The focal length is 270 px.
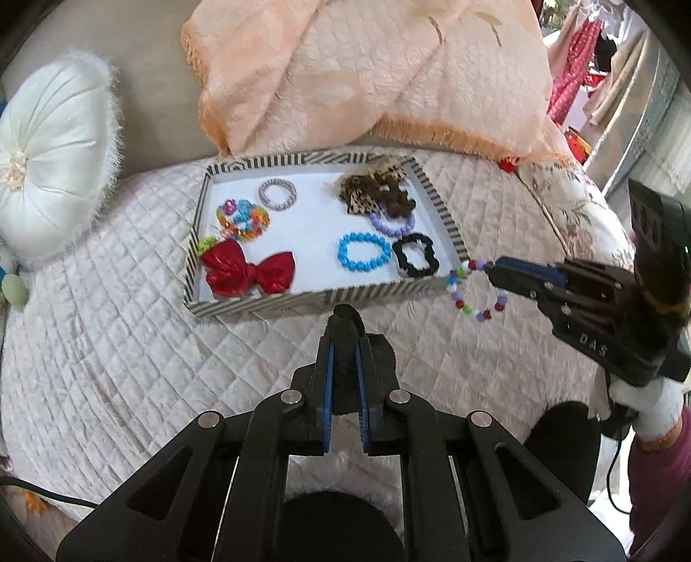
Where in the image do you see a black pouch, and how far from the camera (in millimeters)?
(345,368), 116 millimeters

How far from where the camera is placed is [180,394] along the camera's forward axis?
21.8 cm

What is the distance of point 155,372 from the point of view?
0.224 meters

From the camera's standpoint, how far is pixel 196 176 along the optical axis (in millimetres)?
380

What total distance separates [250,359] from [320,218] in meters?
0.199

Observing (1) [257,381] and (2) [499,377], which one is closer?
(1) [257,381]

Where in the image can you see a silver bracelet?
[277, 193]

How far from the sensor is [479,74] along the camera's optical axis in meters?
0.339

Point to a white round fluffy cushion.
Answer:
(56, 151)

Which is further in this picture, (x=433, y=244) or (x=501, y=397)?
(x=433, y=244)

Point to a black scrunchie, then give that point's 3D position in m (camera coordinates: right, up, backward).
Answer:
(415, 255), at (0.095, 0.036, -0.336)

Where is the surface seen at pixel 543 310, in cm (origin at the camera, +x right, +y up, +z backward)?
(12.8, -1.7, -13.3)

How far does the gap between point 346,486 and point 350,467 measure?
0.021 m

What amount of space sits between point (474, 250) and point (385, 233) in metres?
0.141

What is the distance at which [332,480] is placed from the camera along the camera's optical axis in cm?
20.0

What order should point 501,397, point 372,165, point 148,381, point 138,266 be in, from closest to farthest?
point 148,381 → point 501,397 → point 138,266 → point 372,165

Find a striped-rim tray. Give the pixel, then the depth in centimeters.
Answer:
[267,301], 25.5 centimeters

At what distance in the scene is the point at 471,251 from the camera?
0.357 m

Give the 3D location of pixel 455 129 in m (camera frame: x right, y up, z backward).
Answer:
(0.229, 0.309, -0.437)

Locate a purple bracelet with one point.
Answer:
(391, 225)

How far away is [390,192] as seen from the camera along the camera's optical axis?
1.150ft

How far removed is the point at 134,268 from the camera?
0.923 feet

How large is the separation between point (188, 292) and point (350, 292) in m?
0.169
